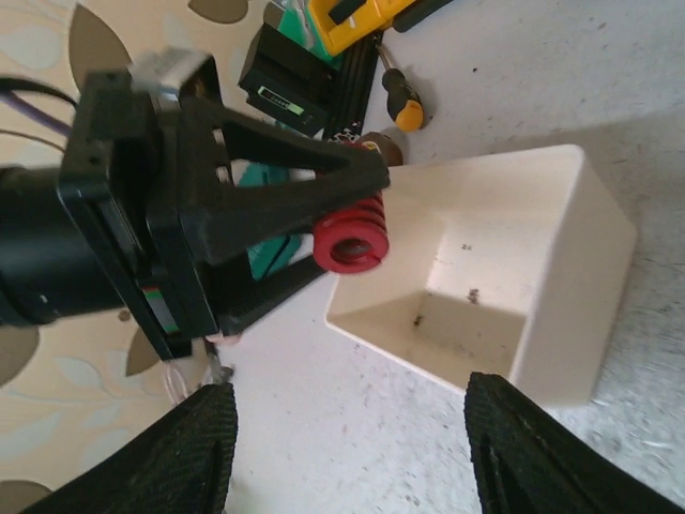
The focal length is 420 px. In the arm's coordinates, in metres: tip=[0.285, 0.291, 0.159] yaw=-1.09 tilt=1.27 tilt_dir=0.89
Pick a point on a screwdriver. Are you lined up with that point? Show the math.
Screwdriver: pixel (405, 109)
Going straight down, the gripper lands at: (638, 462)
Gap right in the image ≈ -0.070 m
Gap up in the image ≈ 0.283 m
Image right, in the arm's axes = (cos(yaw), sin(yaw)) = (cos(-1.09), sin(-1.09)) = (0.462, -0.887)
Image up, in the arm's axes = (-sin(yaw), cos(yaw)) = (0.887, 0.462)
Move = gap right · image right + gap up · image up = -0.070 · (0.462, -0.887) + 0.283 · (0.887, 0.462) = (0.219, 0.193) m
New position = tip + move = (0.285, 0.291) + (0.219, 0.193) = (0.504, 0.484) m
Length of the move = √(0.219² + 0.193²) = 0.292 m
Lined up (within 0.02 m)? 0.292 ≥ 0.02, so no
